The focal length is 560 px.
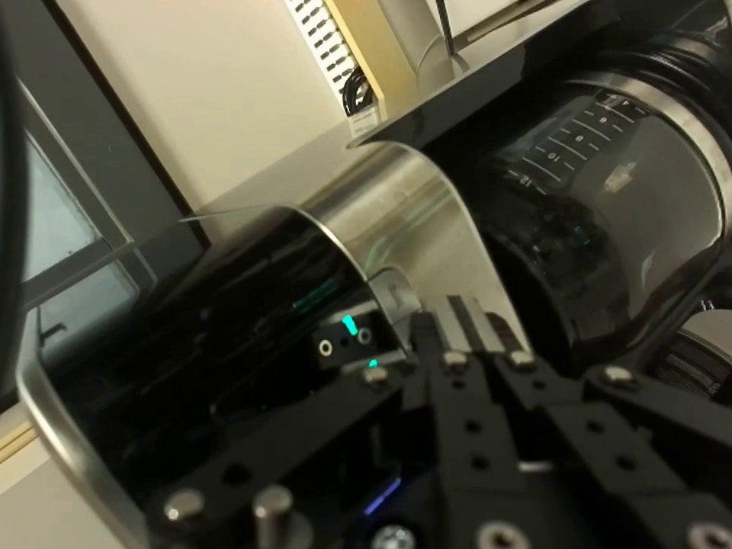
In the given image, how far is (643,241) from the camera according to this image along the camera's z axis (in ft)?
0.852

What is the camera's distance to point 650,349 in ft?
0.841

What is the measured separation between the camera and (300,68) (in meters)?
0.595

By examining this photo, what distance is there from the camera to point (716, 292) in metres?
0.286

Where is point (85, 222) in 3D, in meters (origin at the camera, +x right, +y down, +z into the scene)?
(-0.269, -0.050, 0.531)

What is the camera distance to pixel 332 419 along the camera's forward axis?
4.16 inches

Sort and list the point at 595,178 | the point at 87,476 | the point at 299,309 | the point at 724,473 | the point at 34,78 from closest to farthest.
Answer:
the point at 724,473
the point at 87,476
the point at 299,309
the point at 595,178
the point at 34,78

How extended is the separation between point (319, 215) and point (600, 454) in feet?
0.352

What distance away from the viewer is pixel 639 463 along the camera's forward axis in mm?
88

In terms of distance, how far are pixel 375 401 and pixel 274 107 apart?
0.525m

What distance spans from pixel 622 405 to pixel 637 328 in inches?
6.18

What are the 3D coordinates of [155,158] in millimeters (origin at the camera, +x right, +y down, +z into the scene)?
(-204, -112, 538)

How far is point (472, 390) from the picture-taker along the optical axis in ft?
0.380

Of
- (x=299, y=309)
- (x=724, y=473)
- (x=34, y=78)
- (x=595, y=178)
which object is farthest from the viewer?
(x=34, y=78)

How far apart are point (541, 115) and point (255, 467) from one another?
0.252 meters

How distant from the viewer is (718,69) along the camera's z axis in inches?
10.74

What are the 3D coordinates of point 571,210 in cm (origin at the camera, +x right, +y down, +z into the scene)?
(9.3, -2.9, 25.6)

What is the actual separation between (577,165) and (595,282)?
2.27 inches

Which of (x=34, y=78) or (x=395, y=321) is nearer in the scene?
(x=395, y=321)

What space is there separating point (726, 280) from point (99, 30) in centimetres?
53.2

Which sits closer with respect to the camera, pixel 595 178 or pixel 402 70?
pixel 595 178

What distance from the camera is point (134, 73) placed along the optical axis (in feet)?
1.721

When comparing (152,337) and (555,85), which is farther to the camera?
(555,85)
